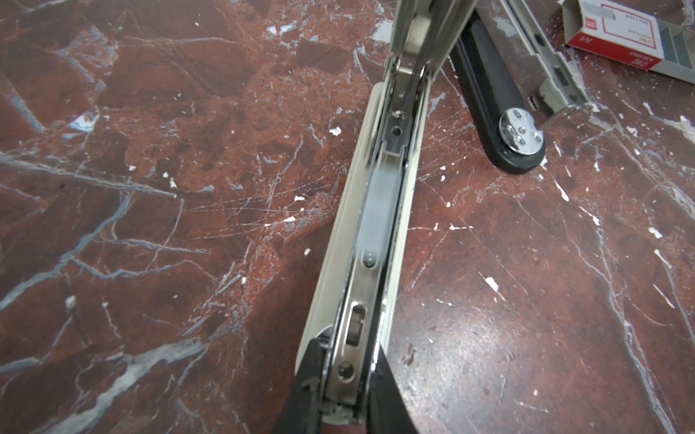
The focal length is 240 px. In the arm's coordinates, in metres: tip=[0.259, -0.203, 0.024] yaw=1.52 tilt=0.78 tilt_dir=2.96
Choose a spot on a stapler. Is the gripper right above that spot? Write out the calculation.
Stapler: at (344, 389)
Where the gripper would land: (339, 348)
Gap right in the picture ≈ -0.004 m
Gap up in the picture ≈ -0.002 m
Picture right, in the arm's axes = (cos(yaw), sin(yaw)) = (cos(1.52), sin(1.52)) = (0.051, 0.999)
Picture up, in the arm's axes = (-sin(yaw), cos(yaw)) = (-0.999, 0.051)
Move = gap right * picture right + gap up * picture up = -0.004 * (0.051, 0.999) + (-0.002) * (-0.999, 0.051) = (0.002, -0.004) m
New position = tip + move = (0.259, -0.203) + (0.002, -0.004) = (0.261, -0.207) m
Distance to move = sqrt(0.002^2 + (-0.004)^2) = 0.004 m
Lined up (within 0.02 m)? 0.004 < 0.02, so yes
